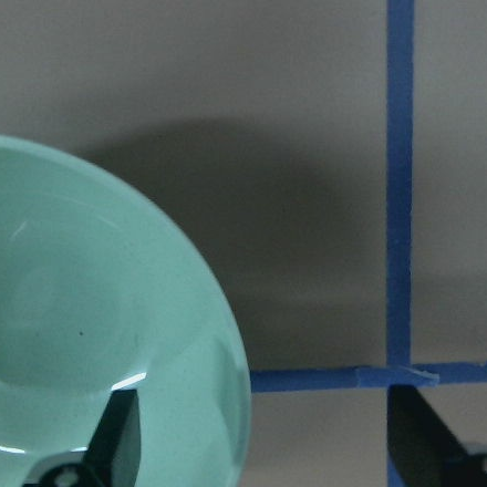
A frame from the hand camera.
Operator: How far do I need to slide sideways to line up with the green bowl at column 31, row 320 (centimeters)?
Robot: left 8.7cm
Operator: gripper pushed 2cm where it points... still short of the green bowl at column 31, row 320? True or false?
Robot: true
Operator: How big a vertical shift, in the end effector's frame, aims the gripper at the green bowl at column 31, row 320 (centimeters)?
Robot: up 1.5cm
